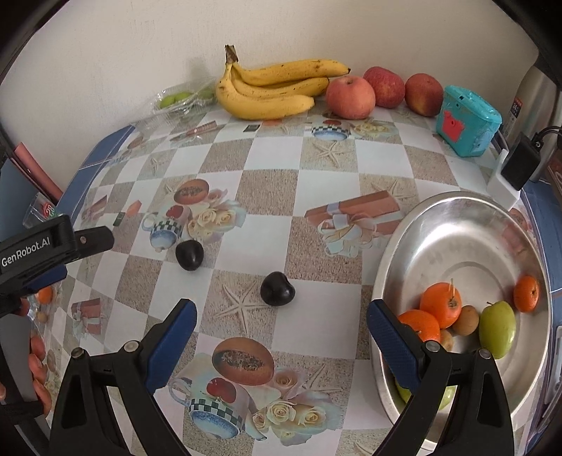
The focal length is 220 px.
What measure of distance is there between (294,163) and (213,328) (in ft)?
0.634

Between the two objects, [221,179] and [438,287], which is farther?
[221,179]

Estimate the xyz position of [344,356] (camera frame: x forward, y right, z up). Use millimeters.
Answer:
(143, 50, -88)

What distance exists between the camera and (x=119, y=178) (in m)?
0.306

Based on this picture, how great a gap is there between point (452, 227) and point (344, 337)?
0.490 feet

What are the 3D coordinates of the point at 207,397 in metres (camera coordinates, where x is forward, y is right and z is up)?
(0.139, -0.061, -0.132)

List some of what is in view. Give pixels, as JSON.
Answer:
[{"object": "steel bowl", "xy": [467, 225]}, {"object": "green fruit", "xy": [497, 329]}]

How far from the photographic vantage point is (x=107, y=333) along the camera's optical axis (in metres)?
0.179

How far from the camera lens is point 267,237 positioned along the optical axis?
0.658 feet

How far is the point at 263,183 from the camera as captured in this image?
23.1 centimetres

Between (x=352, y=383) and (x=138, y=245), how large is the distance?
27.2cm

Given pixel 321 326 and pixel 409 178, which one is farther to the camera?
pixel 409 178

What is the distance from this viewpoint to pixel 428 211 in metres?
0.150

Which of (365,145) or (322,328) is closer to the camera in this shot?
(322,328)

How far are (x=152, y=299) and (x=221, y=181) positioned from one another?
15.6 cm

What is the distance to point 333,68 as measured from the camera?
9.83 inches

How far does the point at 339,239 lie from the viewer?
187 mm

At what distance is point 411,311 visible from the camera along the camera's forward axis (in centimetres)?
12.2
